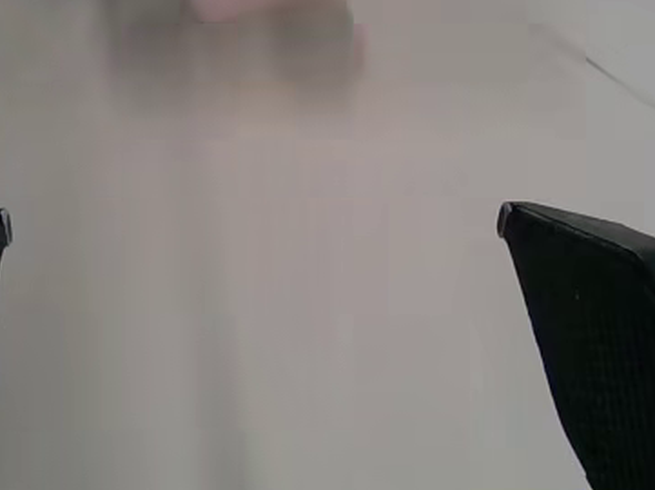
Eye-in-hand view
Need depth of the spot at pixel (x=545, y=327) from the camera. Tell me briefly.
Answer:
Approximately 0.097 m.
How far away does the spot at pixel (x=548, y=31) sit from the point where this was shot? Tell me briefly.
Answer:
Roughly 0.341 m.
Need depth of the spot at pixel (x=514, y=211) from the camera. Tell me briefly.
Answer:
Close to 0.104 m.
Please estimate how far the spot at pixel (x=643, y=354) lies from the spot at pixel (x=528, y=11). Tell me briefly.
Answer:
I get 0.303 m.
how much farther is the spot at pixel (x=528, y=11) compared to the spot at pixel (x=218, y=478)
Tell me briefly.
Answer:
My estimate is 0.120 m.
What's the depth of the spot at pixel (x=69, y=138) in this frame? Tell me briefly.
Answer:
It's 0.287 m away.
